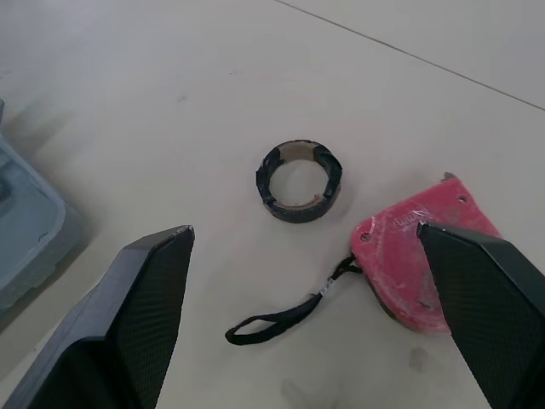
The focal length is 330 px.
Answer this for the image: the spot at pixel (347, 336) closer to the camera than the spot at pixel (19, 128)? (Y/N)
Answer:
Y
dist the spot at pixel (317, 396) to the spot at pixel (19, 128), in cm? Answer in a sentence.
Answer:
The spot at pixel (19, 128) lies at a distance from the spot at pixel (317, 396) of about 24.3 cm.
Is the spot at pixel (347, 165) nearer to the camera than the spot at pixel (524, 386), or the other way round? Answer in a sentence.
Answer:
Depth-wise, of the spot at pixel (524, 386) and the spot at pixel (347, 165), the nearer is the spot at pixel (524, 386).
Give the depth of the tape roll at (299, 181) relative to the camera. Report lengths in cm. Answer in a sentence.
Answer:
The scene depth at the tape roll at (299, 181) is 18.1 cm.
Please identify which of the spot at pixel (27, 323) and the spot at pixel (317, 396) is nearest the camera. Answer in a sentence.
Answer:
When the spot at pixel (27, 323) and the spot at pixel (317, 396) are compared by distance to the camera, the closer is the spot at pixel (317, 396).
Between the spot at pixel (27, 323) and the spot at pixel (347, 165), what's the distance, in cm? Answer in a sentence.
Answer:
The spot at pixel (27, 323) and the spot at pixel (347, 165) sit about 18.1 cm from each other.
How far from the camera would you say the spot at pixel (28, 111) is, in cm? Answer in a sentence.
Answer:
The range from the camera to the spot at pixel (28, 111) is 22.6 cm.
